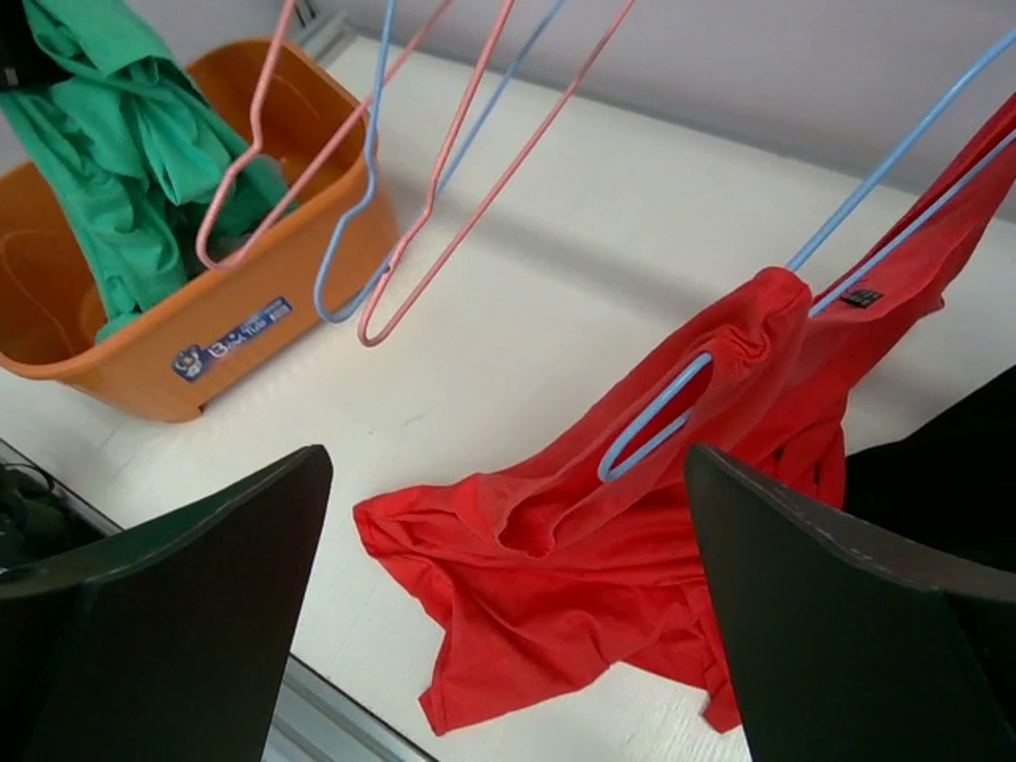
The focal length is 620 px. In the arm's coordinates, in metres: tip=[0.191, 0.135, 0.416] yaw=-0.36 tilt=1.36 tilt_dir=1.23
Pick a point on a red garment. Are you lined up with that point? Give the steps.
Red garment: at (556, 575)
Spot straight below the gripper: (566, 630)
Offset right in the picture ≈ -0.006 m
Offset up in the picture ≈ 0.046 m
Picture right, in the arm's axes = (cos(yaw), sin(yaw)) = (cos(-0.36), sin(-0.36)) = (0.936, -0.352)
Picture up, in the arm's axes = (-sin(yaw), cos(yaw)) = (0.352, 0.936)
Move = offset right · picture right + offset up · picture up = -0.006 · (0.936, -0.352) + 0.046 · (0.352, 0.936) = (0.011, 0.045) m
New position = tip + move = (0.191, 0.135) + (0.011, 0.045) = (0.202, 0.180) m
Length of the move = √(0.011² + 0.045²) = 0.046 m
Lined up (within 0.02 m)? 0.046 ≥ 0.02, so no
